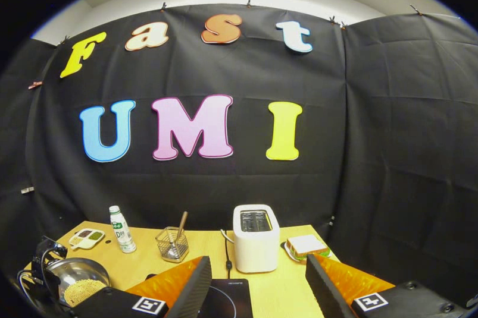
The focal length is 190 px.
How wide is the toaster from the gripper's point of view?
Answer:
0.119 meters
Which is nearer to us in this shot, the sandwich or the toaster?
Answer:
the toaster
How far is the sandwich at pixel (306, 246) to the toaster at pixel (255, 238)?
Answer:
0.201 meters
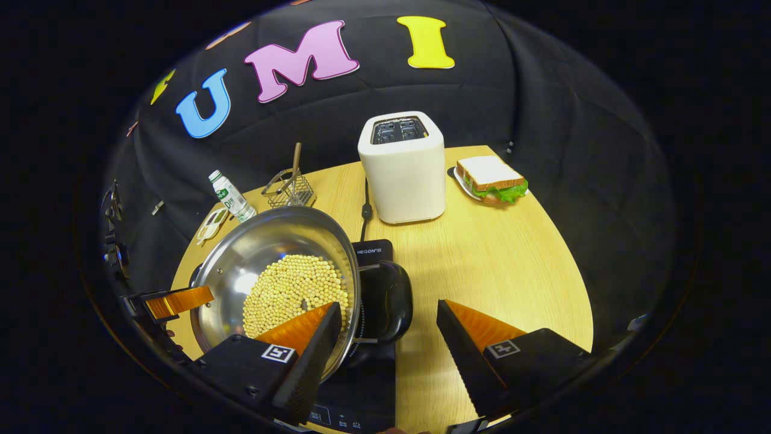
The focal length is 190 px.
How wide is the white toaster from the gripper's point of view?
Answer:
0.114 meters
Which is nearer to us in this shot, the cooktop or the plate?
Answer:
the cooktop
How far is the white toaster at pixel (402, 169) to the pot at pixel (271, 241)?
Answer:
0.231 meters
